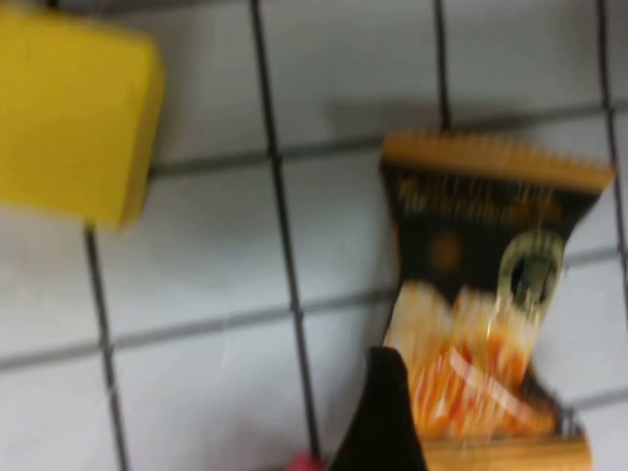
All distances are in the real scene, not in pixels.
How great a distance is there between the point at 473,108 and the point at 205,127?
0.075 m

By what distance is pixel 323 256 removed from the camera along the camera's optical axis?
0.161 metres

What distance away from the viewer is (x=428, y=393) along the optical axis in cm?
15.2

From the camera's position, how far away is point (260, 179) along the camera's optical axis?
15.8 centimetres

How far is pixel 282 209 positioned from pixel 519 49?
0.082 m

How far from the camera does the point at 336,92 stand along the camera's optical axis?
0.161 metres

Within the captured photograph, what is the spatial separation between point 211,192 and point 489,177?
2.81 inches

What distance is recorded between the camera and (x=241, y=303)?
157 millimetres

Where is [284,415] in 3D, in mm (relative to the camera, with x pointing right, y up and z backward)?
(-7, -46, -158)

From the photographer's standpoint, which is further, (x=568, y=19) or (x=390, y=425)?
(x=568, y=19)

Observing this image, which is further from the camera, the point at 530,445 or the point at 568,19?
the point at 568,19

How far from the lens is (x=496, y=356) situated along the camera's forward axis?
15.3cm

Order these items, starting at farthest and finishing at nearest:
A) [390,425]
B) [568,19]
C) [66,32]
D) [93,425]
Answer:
[568,19], [93,425], [66,32], [390,425]

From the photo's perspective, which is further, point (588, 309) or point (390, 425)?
point (588, 309)

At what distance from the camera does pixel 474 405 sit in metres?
0.151

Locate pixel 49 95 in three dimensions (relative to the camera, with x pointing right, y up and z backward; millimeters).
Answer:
(-50, 28, -115)

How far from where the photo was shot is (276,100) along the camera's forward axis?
0.158m

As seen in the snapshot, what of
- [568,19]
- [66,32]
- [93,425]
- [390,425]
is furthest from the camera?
[568,19]

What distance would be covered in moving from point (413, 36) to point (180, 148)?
0.071m

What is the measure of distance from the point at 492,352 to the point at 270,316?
0.058m

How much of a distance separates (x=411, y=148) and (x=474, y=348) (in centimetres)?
5.4

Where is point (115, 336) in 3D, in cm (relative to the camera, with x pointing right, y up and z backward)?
(-5.0, -2.4, -15.1)

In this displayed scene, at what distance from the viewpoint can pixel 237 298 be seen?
15.7cm
